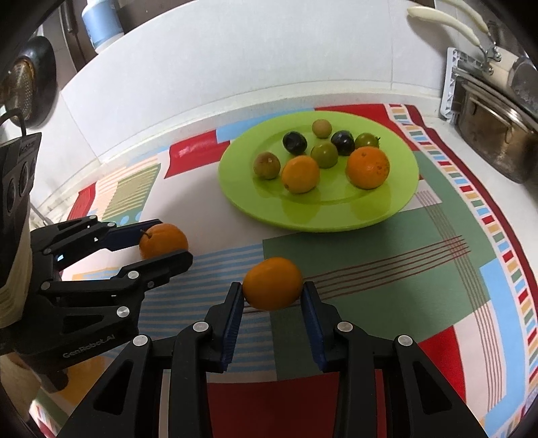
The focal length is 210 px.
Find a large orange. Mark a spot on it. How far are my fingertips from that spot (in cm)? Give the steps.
Where the fingertips would meet: at (273, 289), depth ≈ 12.9 cm
Large orange: at (273, 285), depth ≈ 10.1 cm
Ahead = object depth - fingertip depth = 10.1 - 12.9 = -2.8 cm
Right of the fingertips ≈ 0.0 cm
Down from the fingertips ≈ -1.0 cm
Straight-line distance = sqrt(ahead^2 + right^2 + down^2) = sqrt((-2.8)^2 + 0.0^2 + (-1.0)^2) = 3.0 cm
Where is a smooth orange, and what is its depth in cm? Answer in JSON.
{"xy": [301, 170], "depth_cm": 17.1}
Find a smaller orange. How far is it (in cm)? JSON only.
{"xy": [369, 166], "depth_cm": 15.5}
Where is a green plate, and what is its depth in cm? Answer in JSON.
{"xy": [335, 206], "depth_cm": 16.6}
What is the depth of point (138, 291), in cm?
9.5
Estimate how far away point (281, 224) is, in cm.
15.3
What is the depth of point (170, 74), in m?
0.219
